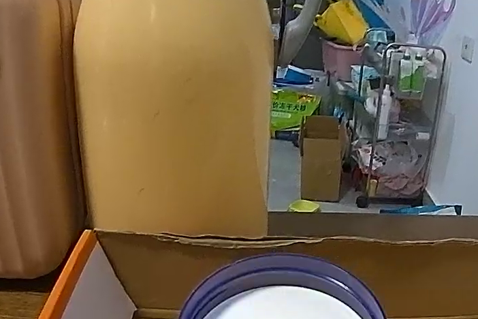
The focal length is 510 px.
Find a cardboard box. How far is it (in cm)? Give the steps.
Location: (322, 144)
Edges: (301, 157), (343, 159)
Size in pixels = √((343 - 301)² + (159 - 157)²) = 42 px
True size ≈ 17.0 cm
Distance = focal length × true size / size in pixels = 510 × 17.0 / 42 = 206.4 cm
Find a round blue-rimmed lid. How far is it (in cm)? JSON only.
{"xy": [269, 270], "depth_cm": 16.7}
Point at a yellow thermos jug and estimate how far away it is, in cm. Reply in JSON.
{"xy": [175, 57], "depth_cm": 28.3}
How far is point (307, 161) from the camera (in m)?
2.04
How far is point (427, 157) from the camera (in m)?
2.01
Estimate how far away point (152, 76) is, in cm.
28.5
